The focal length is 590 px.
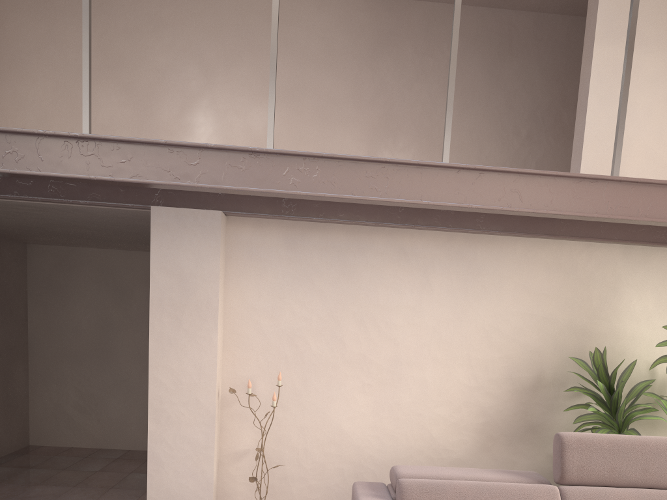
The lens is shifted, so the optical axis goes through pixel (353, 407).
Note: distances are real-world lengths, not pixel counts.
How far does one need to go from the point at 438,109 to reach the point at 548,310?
2.60 metres

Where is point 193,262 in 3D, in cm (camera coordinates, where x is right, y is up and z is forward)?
(-93, 84, 342)

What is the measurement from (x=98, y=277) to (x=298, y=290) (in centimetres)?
319

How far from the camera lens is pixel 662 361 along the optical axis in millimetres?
3464

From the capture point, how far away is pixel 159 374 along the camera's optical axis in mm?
3499

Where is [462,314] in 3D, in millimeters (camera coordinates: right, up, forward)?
(687, 588, 3736)

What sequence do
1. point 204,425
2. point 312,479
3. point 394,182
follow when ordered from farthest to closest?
point 312,479
point 204,425
point 394,182

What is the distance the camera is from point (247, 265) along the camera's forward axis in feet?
11.9

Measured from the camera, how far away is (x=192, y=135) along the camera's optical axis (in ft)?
17.1

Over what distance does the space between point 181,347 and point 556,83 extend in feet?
13.9

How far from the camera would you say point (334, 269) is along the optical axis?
365cm

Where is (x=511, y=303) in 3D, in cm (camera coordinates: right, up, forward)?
(100, 66, 374)

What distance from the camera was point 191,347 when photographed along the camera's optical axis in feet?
11.4

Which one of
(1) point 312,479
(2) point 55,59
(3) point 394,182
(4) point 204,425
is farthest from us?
(2) point 55,59

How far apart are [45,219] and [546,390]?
362 centimetres

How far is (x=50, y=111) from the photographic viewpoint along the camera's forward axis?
5.11 m

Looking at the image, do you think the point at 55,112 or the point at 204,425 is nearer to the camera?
the point at 204,425

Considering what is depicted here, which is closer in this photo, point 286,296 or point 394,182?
point 394,182

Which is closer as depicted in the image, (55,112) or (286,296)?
(286,296)

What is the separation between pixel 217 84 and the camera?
5154mm

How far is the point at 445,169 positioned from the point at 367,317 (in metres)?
1.06

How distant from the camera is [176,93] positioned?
5.14 metres

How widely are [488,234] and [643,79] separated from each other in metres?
1.38
